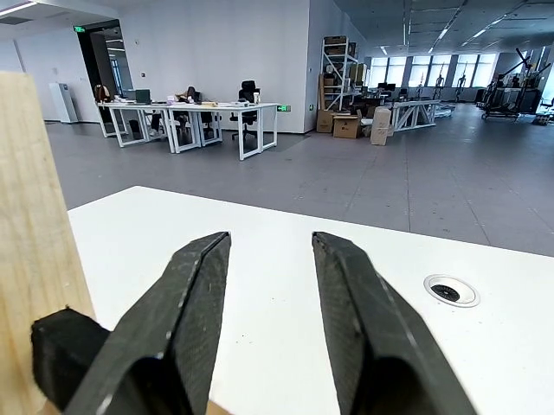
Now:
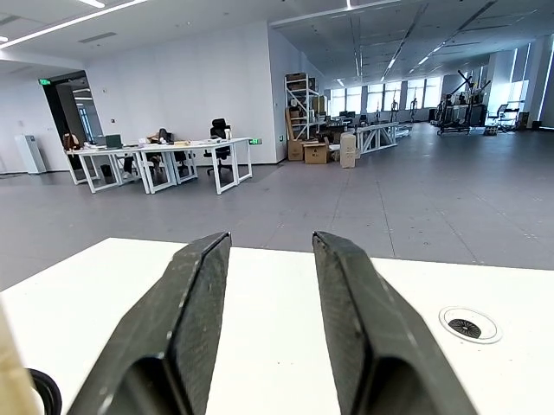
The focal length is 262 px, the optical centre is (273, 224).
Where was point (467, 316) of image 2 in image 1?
[450, 283]
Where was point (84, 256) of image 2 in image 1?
[110, 197]
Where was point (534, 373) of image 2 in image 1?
[501, 337]
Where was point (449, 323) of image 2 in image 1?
[432, 287]
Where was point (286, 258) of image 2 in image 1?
[293, 218]
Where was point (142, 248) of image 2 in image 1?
[162, 196]
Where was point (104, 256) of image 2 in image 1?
[127, 199]
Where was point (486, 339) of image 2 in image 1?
[462, 303]
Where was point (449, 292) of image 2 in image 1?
[440, 262]
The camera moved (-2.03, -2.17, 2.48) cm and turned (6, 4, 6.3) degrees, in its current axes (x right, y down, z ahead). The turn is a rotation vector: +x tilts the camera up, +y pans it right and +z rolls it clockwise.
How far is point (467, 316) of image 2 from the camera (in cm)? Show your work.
Same point in image 1: (450, 283)
Lens distortion: small
With the camera's turn undone = (450, 283) rotated by (-6, -4, -6.3) degrees = (435, 291)
Parallax in x = 435 - 467 = -32 px
Pixels from centre = 435 - 273 = 162 px
Depth = (focal length * move right - pixels from centre * move ahead) / parallax = (262 * (-2.03) - 162 * 2.48) / (-32) = (-531.86 - 401.76) / (-32) = -933.62 / (-32) = 29.2 cm
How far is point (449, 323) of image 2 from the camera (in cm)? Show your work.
Same point in image 1: (432, 287)
Lens distortion: small
With the camera's turn undone = (432, 287) rotated by (-6, -4, -6.3) degrees = (419, 297)
Parallax in x = 419 - 449 = -30 px
Pixels from centre = 419 - 273 = 146 px
Depth = (focal length * move right - pixels from centre * move ahead) / parallax = (262 * (-2.03) - 146 * 2.48) / (-30) = (-531.86 - 362.08) / (-30) = -893.94 / (-30) = 29.8 cm
